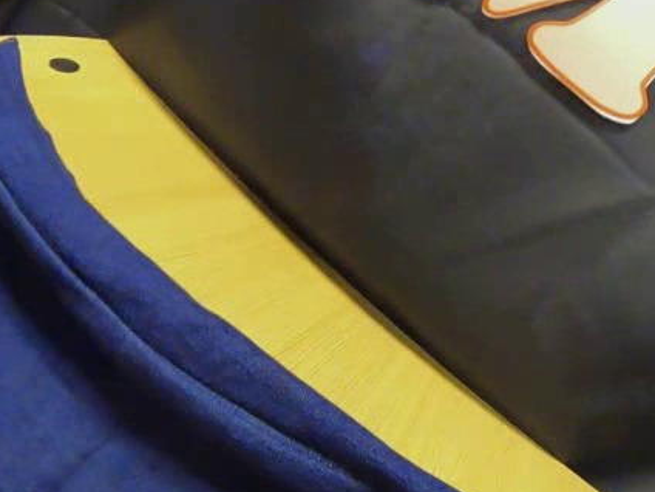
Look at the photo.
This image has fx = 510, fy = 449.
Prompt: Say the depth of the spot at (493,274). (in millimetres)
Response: 466 mm

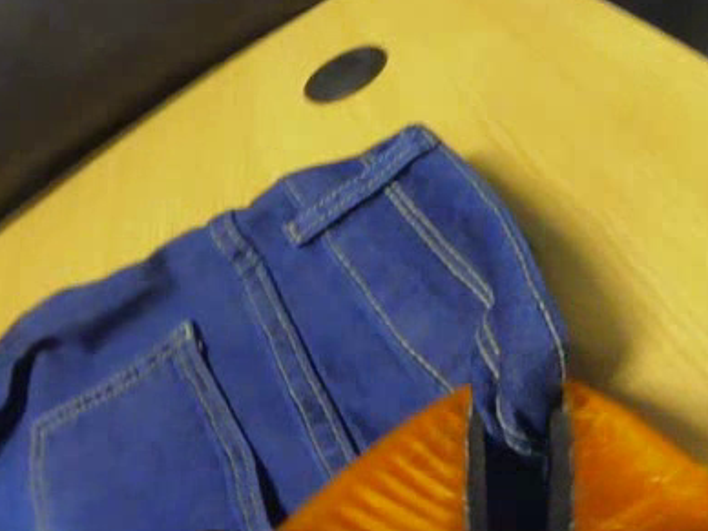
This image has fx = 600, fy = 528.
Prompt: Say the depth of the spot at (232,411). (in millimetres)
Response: 196 mm

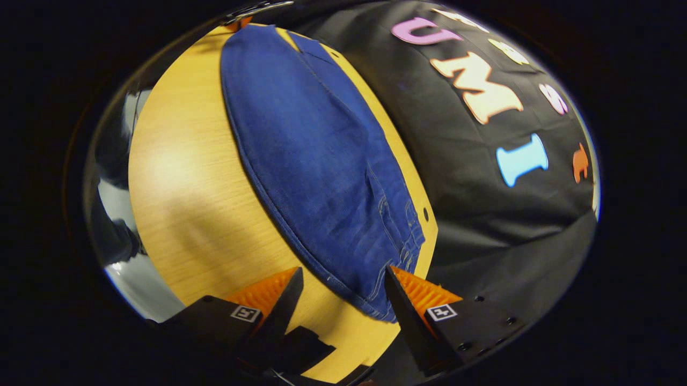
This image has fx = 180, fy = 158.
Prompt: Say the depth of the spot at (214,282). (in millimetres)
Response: 85 mm

